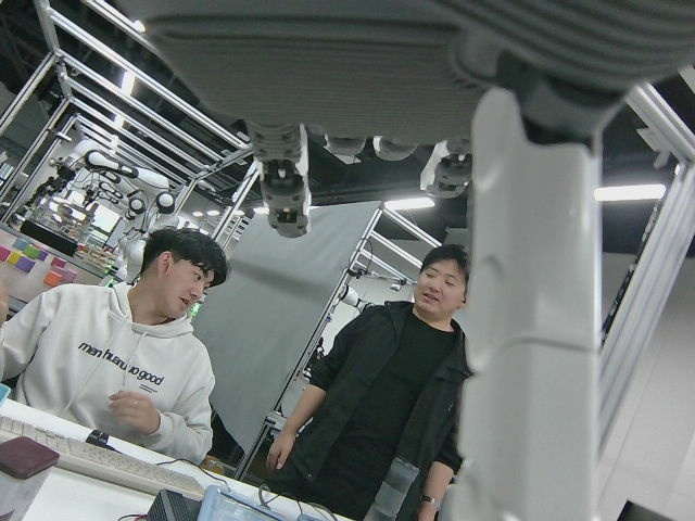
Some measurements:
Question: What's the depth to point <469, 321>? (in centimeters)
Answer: Depth: 8.3cm.

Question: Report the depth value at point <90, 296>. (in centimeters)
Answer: That's 130.2cm.

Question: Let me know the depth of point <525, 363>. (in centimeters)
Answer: That's 7.3cm.

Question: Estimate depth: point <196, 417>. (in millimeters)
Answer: Estimated at 1362mm.

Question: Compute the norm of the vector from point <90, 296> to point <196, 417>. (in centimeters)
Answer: My estimate is 42.3cm.

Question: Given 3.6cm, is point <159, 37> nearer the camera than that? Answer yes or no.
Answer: No

